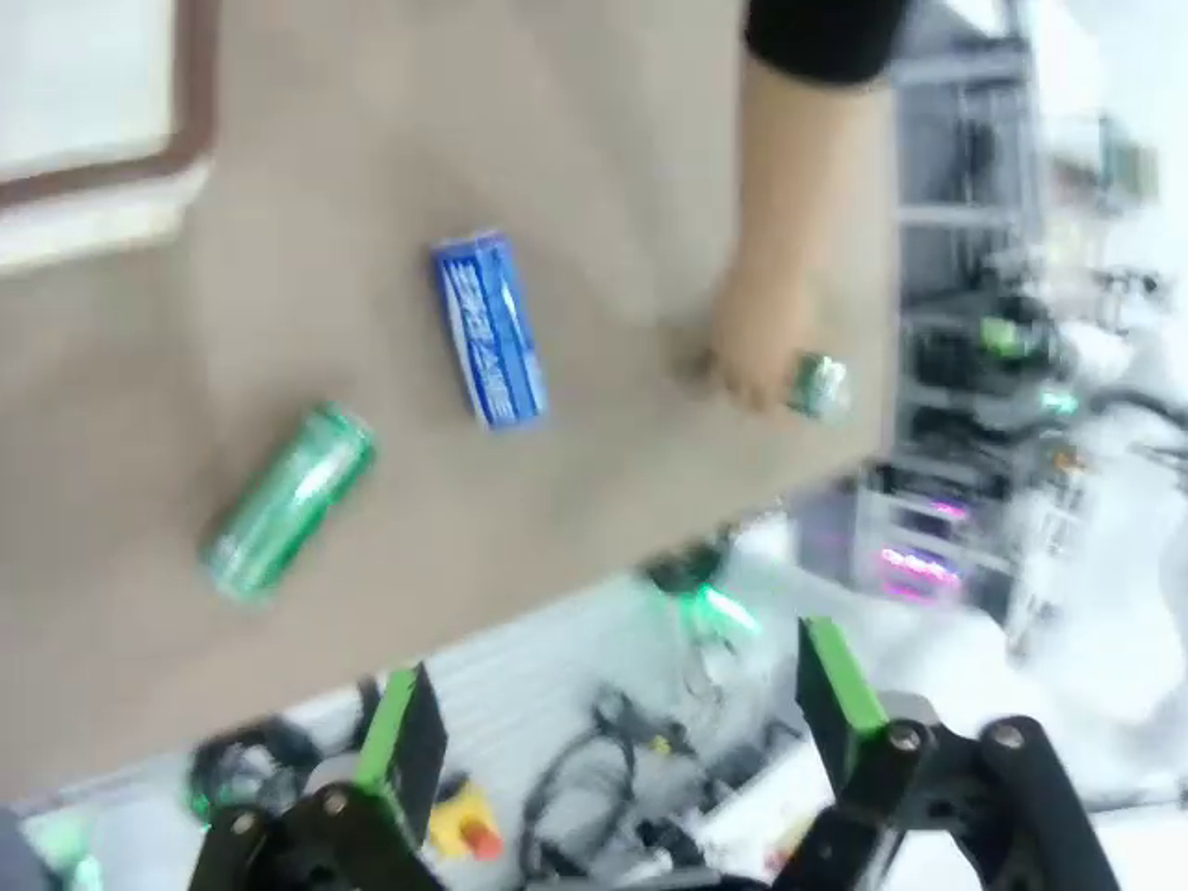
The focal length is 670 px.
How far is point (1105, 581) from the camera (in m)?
2.02
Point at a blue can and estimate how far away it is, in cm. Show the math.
Pixel: (492, 329)
Edges: (467, 237), (512, 425)
Span in the image = sqrt((512 - 467)**2 + (425 - 237)**2) = 193 px
Actual span ~ 13.0 cm
Distance from the camera = focal length * actual span / span in the image = 670 * 13.0 / 193 = 45.1 cm
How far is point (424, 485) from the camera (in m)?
0.48
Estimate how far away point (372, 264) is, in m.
0.41
